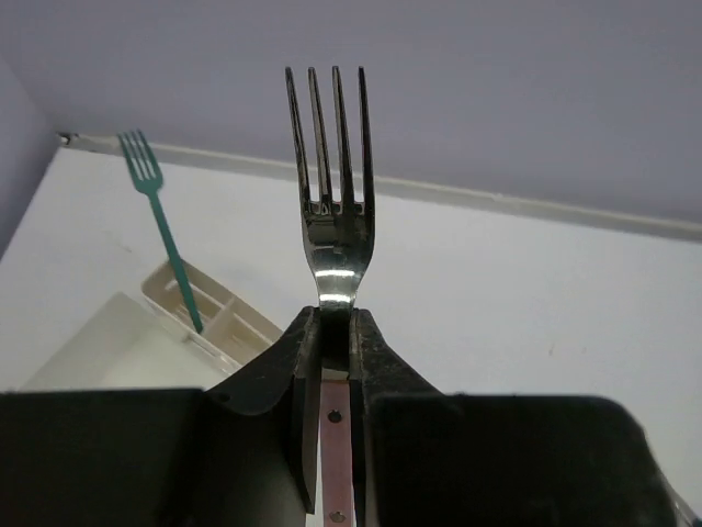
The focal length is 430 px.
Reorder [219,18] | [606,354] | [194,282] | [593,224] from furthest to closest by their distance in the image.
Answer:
1. [593,224]
2. [606,354]
3. [219,18]
4. [194,282]

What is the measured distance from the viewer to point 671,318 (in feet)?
1.817

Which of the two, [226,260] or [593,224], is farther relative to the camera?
[593,224]

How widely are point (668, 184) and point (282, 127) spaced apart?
51.5cm

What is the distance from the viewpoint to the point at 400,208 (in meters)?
0.580

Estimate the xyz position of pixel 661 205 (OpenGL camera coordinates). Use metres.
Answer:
(0.440, 0.091, -0.606)

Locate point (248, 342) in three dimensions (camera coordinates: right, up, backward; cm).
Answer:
(-8.9, -6.0, -36.0)

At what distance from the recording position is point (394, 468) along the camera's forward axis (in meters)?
0.030

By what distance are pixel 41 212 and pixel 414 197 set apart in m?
0.469

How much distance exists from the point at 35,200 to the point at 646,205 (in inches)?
31.96

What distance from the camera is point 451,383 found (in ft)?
1.571

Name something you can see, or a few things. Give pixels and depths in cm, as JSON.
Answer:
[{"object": "silver fork", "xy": [338, 235], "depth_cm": 14.0}, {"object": "whitish divided container", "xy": [225, 323], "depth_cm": 34.6}, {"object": "teal fork", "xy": [168, 235], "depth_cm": 34.7}]

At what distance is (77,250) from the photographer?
493 mm

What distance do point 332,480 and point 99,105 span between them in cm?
58.4

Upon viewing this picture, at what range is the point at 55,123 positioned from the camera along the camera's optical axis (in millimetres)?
570

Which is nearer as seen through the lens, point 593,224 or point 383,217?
point 383,217

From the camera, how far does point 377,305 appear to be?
510 mm

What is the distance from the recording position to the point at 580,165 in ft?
1.806
